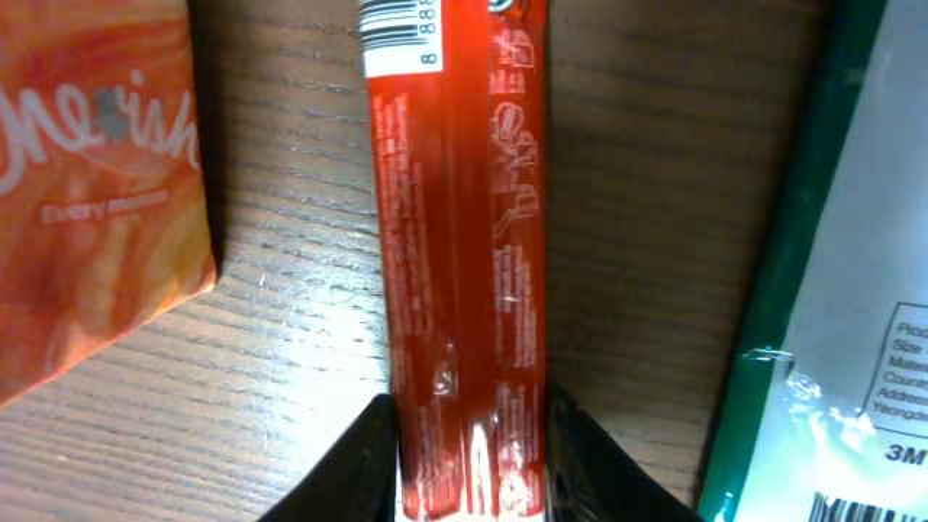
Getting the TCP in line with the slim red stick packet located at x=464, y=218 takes 0.1 cm right and 4.5 cm up.
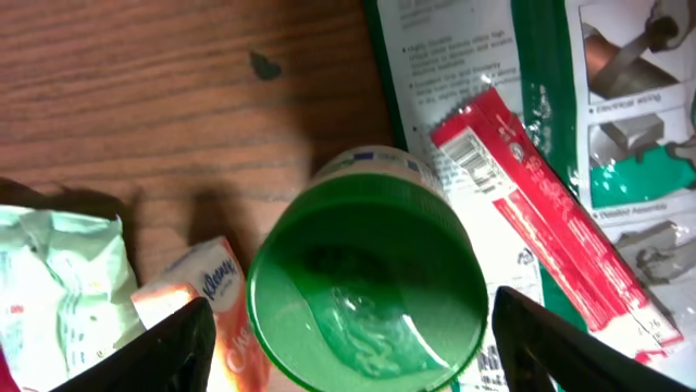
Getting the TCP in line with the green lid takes 0.5 cm right and 1.2 cm up.
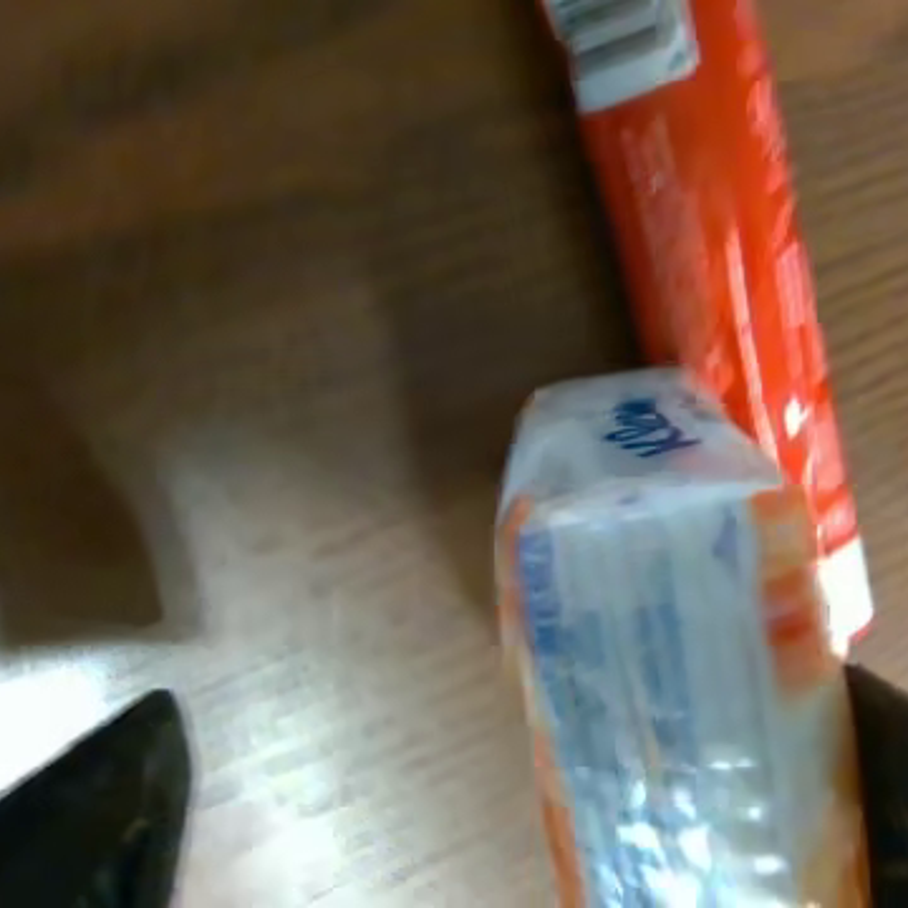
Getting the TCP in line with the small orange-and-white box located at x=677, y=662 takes 1.7 cm right and 2.4 cm up.
